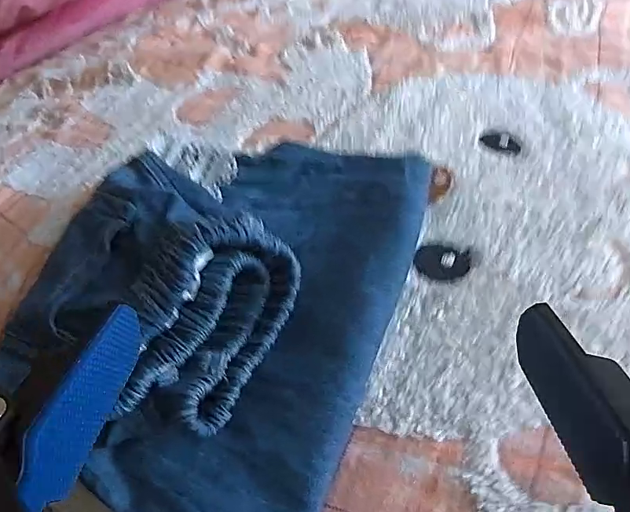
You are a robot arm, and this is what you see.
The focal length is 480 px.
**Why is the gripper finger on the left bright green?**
It's actually blue, not green.

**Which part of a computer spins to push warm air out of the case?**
The cooling fan

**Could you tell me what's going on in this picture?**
A folded blue denim garment with gathered elastic lies on a peach and white bedspread with a fluffy animal face, between a blue gripper finger and a black one.

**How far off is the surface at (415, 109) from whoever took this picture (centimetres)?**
I'd estimate 33.8cm.

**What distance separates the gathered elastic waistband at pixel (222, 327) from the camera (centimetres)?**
The gathered elastic waistband at pixel (222, 327) sits about 20.8cm away.

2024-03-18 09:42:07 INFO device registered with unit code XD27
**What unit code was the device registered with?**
XD27

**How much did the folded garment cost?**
I can't tell its price from the photo.

